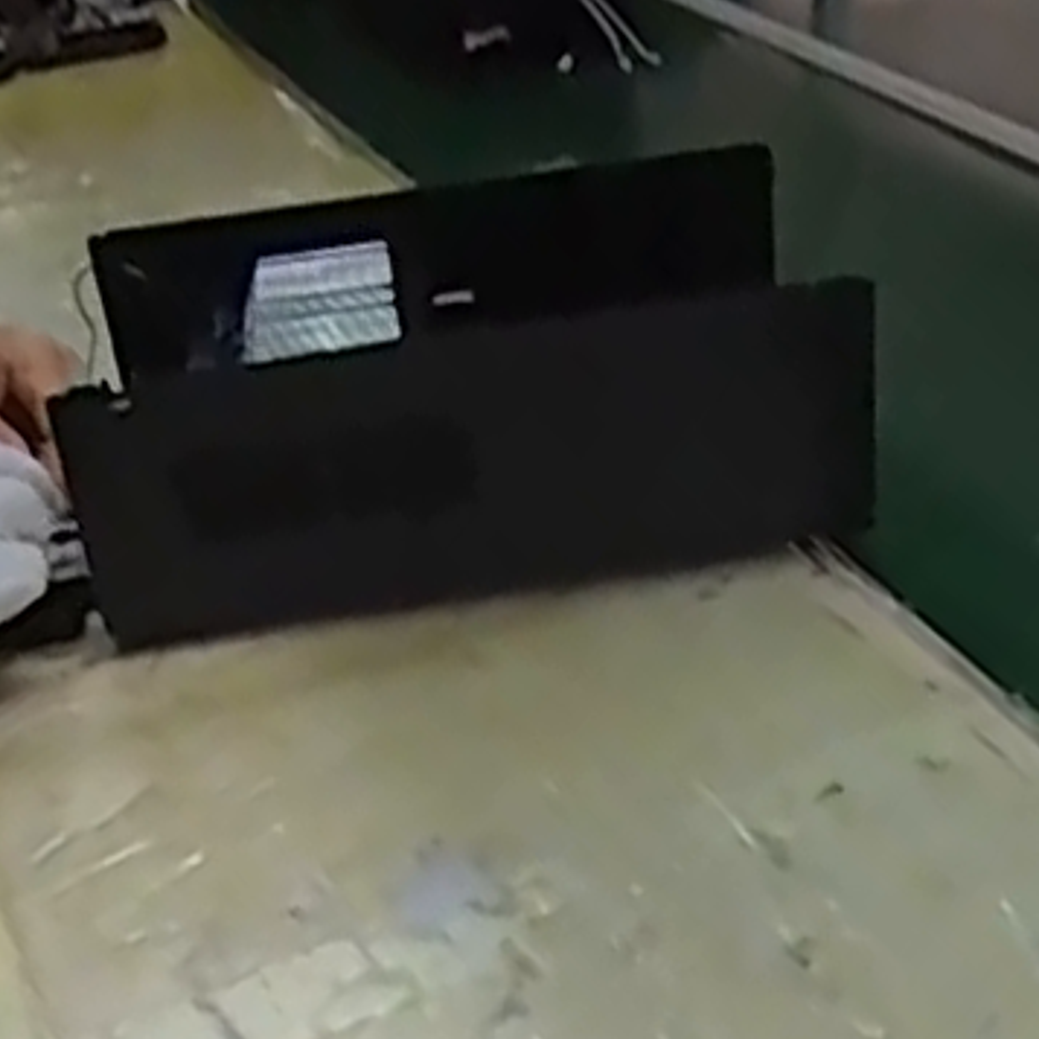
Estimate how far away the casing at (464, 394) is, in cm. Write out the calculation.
Endpoints: (58, 452), (874, 332)
Actual span ≈ 40.8 cm
Apparent span = √((874 − 58)² + (452 − 332)²) = 825 px
Focal length ≈ 1820 px
Depth = focal length × actual span ÷ apparent span = 1820 × 40.8 ÷ 825 = 90.0 cm
